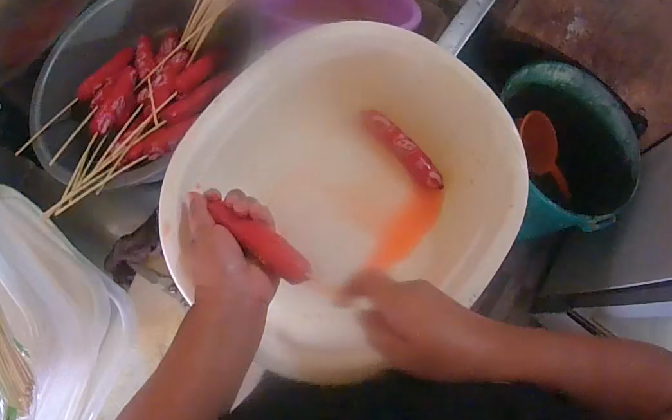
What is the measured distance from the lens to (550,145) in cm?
101.4

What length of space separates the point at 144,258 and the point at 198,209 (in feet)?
0.53

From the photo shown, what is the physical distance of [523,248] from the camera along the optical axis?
1.24 m

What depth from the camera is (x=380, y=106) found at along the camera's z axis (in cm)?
44.7

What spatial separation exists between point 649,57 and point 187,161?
108.9 centimetres

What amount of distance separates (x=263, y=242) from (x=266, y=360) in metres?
0.11

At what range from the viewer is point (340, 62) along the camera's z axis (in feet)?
1.33

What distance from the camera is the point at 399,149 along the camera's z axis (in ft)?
1.48

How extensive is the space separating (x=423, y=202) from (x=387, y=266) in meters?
0.09

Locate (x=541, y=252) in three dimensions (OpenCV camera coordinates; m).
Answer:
(0.704, 0.134, 1.217)

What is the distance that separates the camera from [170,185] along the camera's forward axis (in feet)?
1.15

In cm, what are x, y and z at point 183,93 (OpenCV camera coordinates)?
(-18.4, -14.4, 44.2)

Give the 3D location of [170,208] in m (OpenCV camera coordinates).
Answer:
(-0.153, -0.003, 0.346)

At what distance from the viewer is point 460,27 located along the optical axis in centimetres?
52.0

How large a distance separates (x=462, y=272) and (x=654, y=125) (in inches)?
40.29

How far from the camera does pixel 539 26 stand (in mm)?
896

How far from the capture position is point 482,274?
0.35 m

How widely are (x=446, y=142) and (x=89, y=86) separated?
46.5 centimetres
